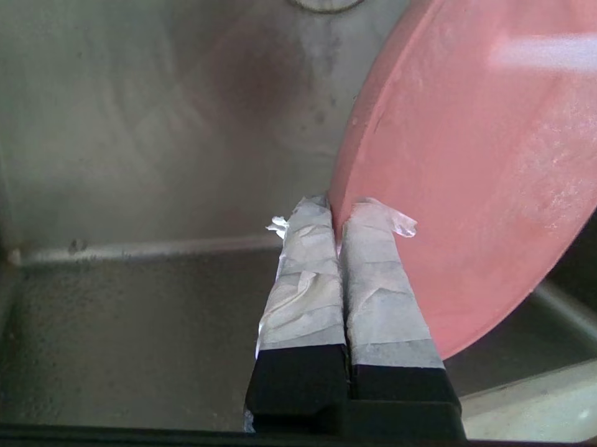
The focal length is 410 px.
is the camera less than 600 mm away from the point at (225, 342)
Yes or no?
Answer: Yes.
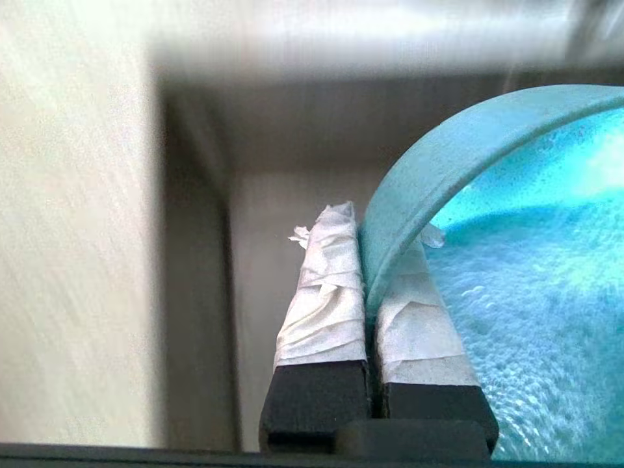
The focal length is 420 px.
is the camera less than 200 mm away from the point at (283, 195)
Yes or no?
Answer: No.
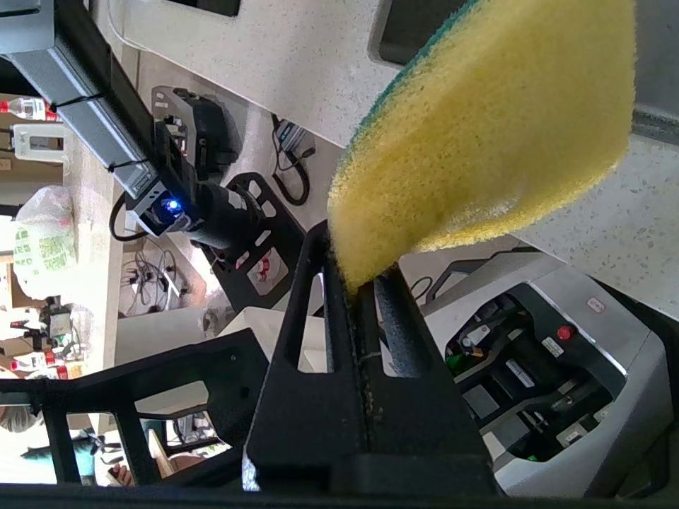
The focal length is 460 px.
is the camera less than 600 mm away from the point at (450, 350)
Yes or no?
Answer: No.
